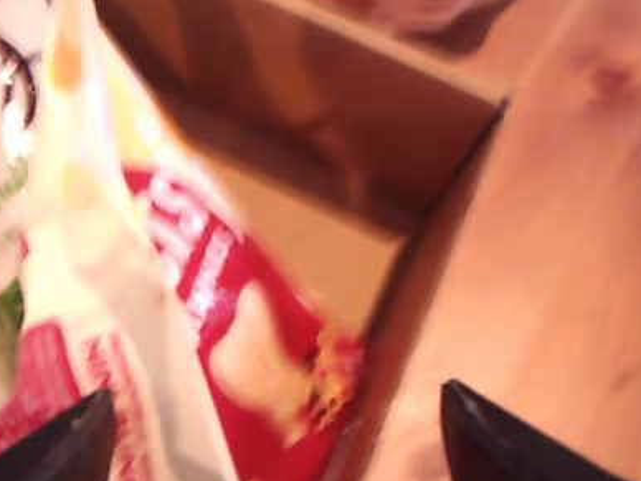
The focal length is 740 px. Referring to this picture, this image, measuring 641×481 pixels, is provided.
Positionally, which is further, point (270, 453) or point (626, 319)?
point (626, 319)

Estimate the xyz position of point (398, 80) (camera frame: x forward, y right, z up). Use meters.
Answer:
(0.201, 0.021, 0.042)

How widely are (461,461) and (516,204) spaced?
0.477 feet

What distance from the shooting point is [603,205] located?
25.7 centimetres

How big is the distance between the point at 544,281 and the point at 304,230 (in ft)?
0.25

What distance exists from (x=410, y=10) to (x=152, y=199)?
0.13 metres

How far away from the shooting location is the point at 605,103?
0.895 feet

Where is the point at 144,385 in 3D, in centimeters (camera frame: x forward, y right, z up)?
(13.9, -3.3, -2.8)

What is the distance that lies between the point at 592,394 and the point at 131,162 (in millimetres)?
155

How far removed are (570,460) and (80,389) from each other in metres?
0.09

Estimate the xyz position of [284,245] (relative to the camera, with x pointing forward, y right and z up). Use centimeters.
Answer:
(23.3, -1.1, -0.2)

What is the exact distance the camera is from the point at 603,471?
9.9 centimetres

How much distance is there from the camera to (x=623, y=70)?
279 mm

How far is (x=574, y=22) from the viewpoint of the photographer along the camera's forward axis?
0.934 ft

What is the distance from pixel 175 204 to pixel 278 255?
0.08 m

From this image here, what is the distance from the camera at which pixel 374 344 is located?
22.0cm

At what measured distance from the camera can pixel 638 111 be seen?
273mm

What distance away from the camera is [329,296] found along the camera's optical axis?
0.23 meters

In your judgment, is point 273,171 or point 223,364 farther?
point 273,171

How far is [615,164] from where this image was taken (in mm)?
264
